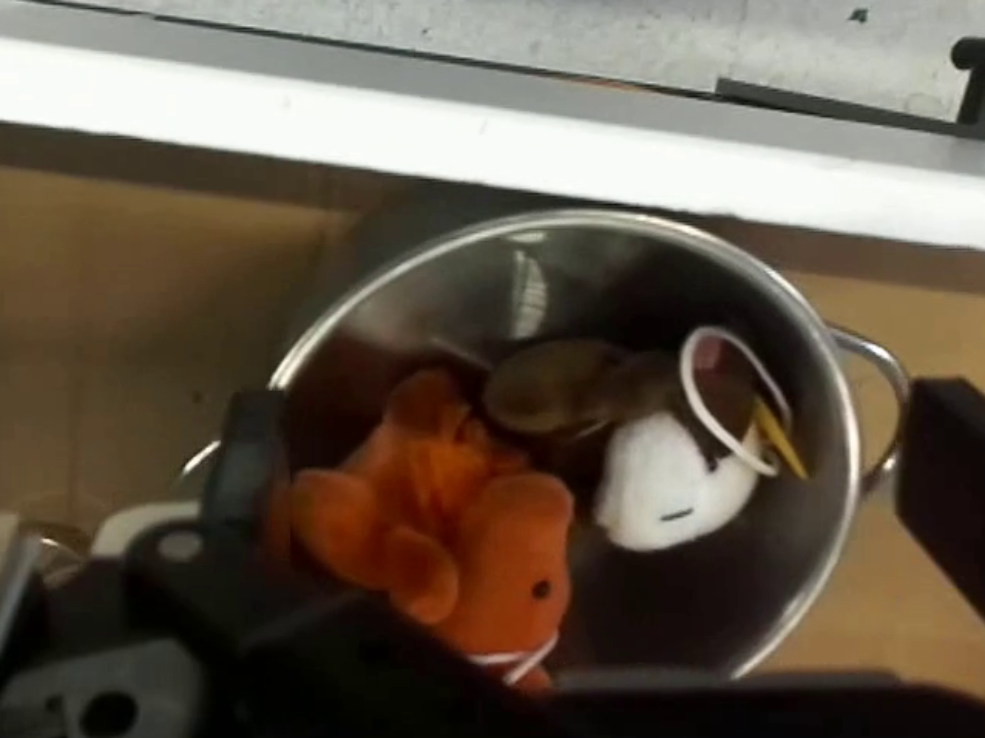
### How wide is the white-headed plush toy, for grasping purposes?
3.0 centimetres

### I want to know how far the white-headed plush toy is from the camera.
23.7 centimetres

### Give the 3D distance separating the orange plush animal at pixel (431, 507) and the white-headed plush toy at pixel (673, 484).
5.1 centimetres

